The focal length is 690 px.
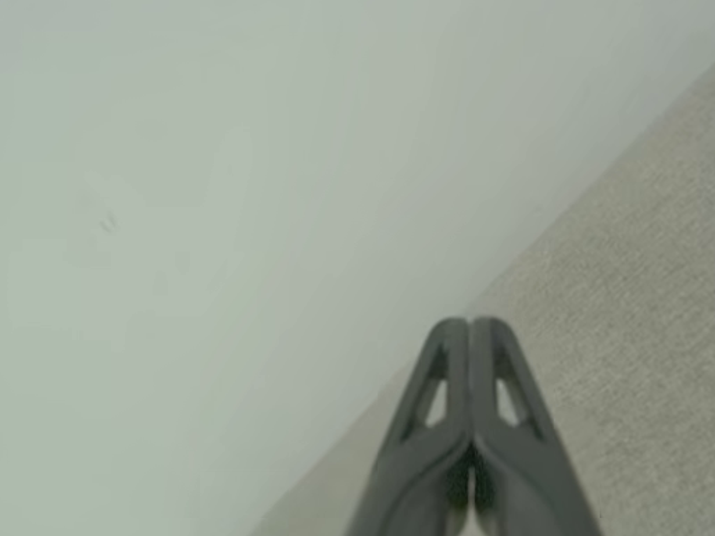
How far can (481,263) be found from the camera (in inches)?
26.11

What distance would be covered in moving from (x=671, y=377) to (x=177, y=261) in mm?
549

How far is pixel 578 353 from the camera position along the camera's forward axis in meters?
0.312

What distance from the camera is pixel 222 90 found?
24.31 inches

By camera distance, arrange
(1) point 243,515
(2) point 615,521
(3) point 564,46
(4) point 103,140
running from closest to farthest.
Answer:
(2) point 615,521 < (3) point 564,46 < (4) point 103,140 < (1) point 243,515

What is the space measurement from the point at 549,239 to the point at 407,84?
224 mm

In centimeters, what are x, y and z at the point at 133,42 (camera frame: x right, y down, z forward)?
(-18.3, -18.7, 60.9)

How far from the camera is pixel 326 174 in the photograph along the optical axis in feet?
2.105

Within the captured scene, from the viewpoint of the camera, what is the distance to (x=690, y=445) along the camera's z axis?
21.7 cm

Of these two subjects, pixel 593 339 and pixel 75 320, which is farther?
pixel 75 320

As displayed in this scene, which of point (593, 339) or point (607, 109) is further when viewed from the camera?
point (607, 109)

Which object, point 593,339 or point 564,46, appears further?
point 564,46

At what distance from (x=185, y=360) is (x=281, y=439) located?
14.5 centimetres

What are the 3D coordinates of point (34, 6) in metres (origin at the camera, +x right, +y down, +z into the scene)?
(-0.260, -0.213, 0.606)

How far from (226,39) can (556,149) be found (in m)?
0.296

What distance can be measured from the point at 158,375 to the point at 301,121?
0.338 meters

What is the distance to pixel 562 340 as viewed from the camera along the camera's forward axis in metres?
0.333

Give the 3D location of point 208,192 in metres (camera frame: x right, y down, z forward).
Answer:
(-0.135, -0.070, 0.665)

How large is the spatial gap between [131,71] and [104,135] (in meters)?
0.066

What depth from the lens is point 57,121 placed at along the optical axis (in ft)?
2.136

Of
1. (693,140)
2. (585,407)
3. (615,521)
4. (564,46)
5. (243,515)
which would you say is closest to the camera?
(615,521)

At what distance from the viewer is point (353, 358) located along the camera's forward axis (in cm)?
74.1

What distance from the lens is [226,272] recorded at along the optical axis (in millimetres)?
706
